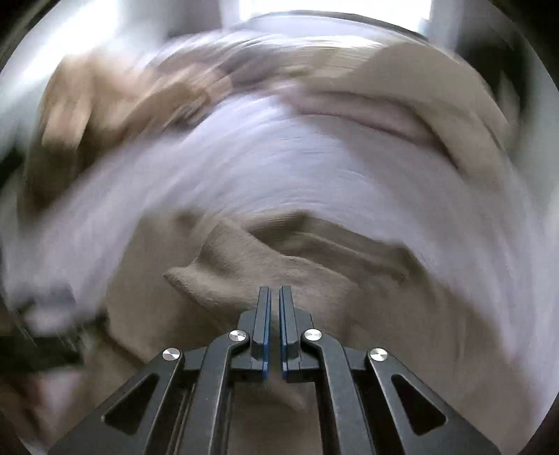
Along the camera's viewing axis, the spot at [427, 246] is 20 cm out.
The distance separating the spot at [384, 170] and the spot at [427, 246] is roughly 13 cm.
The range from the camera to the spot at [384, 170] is 26 cm.
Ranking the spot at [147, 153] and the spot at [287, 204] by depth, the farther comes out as the spot at [147, 153].
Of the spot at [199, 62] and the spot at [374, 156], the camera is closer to the spot at [374, 156].
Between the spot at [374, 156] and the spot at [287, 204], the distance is 17 cm.
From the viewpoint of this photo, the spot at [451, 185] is 25 cm away.
